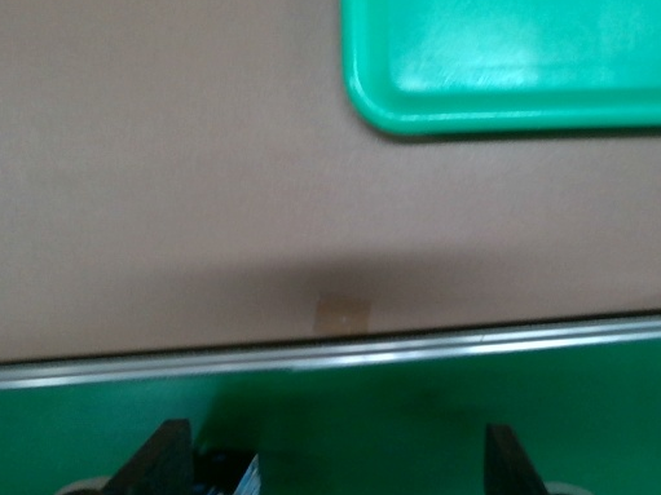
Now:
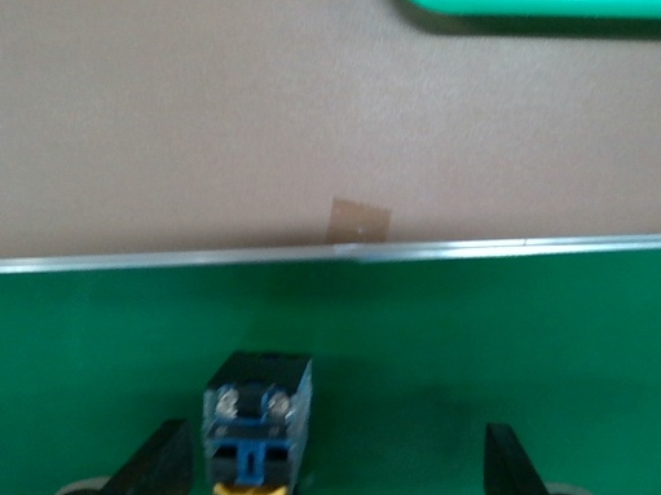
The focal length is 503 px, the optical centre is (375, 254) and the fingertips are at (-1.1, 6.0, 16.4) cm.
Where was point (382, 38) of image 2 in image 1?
[353, 150]
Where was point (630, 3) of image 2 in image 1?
[566, 116]
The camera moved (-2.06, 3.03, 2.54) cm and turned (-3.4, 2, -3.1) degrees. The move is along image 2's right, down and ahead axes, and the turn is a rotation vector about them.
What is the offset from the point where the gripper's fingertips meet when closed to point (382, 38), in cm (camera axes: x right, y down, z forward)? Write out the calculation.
Same point in image 1: (353, 150)
Lens distortion: small
Without the rotation = (353, 150) rotated by (3.4, -2, 3.1) degrees = (342, 117)
Shift in y = 117 − 38 = 79 px
Pixels from centre = 117 − 254 = -137 px
Depth = (focal length × move down − pixels from centre × move ahead) / shift = (503 × 3.03 − (-137) × 2.54) / 79 = (1524.09 − (-347.98)) / 79 = 1872.07 / 79 = 23.7 cm
Right of the camera = (x − centre x) × depth / focal length = (382 − 375) × 23.7 / 503 = 0.3 cm
Down from the camera = (y − centre y) × depth / focal length = (38 − 254) × 23.7 / 503 = -10.2 cm
Offset = (right, down, depth) − fingertips = (0.3, -10.2, 23.7) − (-1.1, 6.0, 16.4) = (1.4, -16.2, 7.3) cm
Between the fingers? no
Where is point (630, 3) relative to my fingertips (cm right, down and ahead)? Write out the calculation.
Same point in image 1: (566, 116)
Lens distortion: small
Without the rotation = (566, 116) rotated by (3.4, -2, 3.1) degrees = (557, 96)
Shift in y = 96 − 3 = 93 px
Pixels from centre = 96 − 254 = -158 px
Depth = (focal length × move down − pixels from centre × move ahead) / shift = (503 × 3.03 − (-158) × 2.54) / 93 = (1524.09 − (-401.32)) / 93 = 1925.41 / 93 = 20.7 cm
Right of the camera ≈ 10.7 cm
Down from the camera ≈ -10.5 cm
Offset = (right, down, depth) − fingertips = (10.7, -10.5, 20.7) − (-1.1, 6.0, 16.4) = (11.8, -16.5, 4.3) cm
Between the fingers? no
